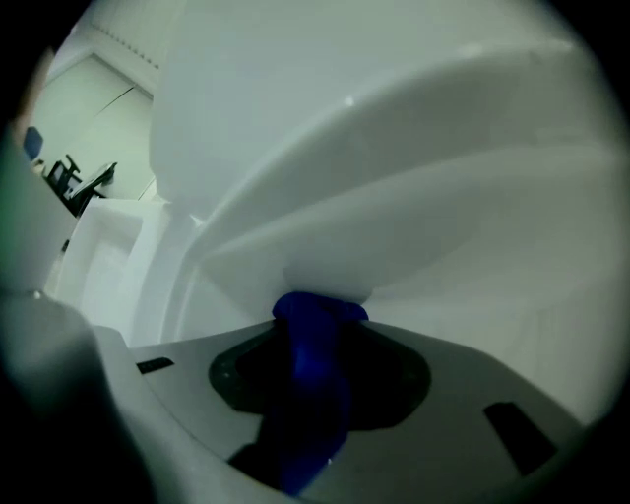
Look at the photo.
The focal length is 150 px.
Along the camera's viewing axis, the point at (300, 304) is 9.6 cm out.
